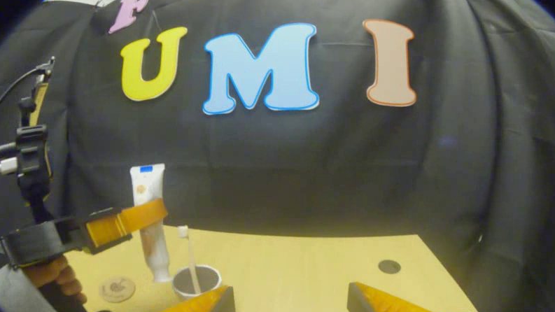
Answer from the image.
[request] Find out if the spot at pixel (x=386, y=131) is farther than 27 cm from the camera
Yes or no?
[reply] Yes
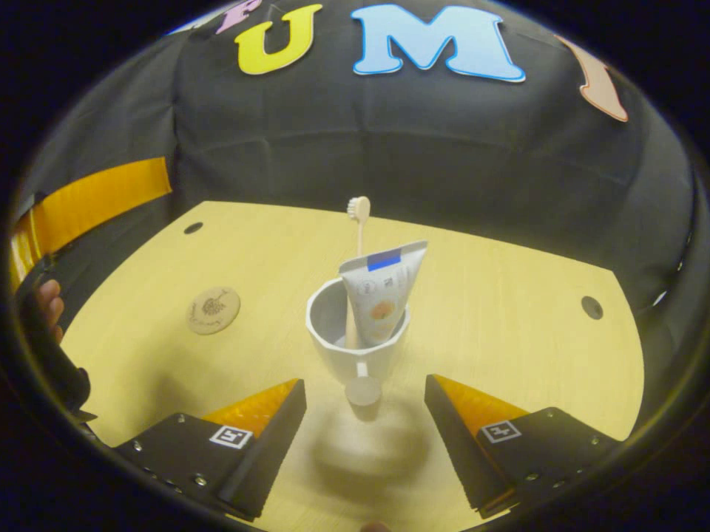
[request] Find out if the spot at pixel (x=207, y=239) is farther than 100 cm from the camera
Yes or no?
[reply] No
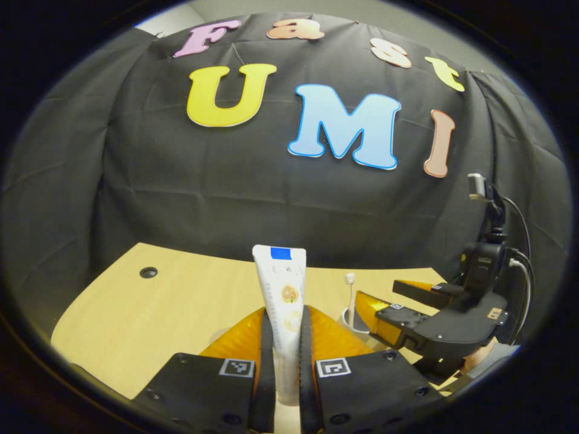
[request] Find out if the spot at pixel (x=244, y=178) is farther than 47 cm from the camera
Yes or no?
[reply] Yes
